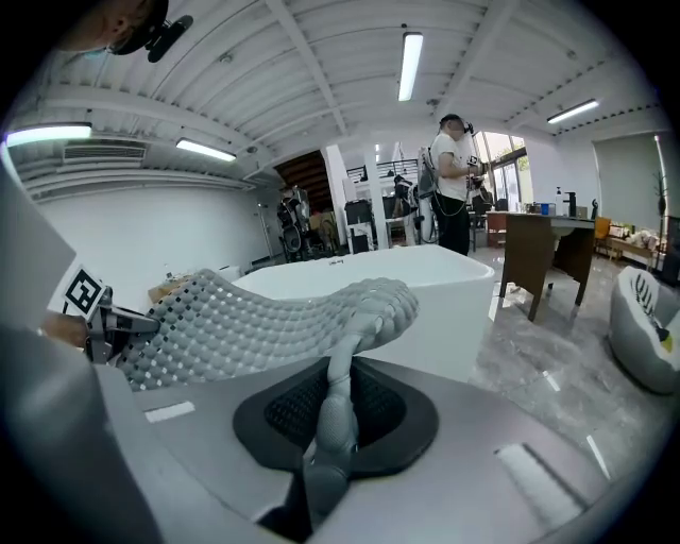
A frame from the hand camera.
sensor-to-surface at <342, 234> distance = 355 cm
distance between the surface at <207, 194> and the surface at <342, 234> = 327 cm
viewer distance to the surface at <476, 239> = 290 cm
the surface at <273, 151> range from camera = 284 cm
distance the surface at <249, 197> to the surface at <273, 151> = 176 cm
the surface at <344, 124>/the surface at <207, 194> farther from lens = the surface at <207, 194>
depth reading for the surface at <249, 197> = 406 cm
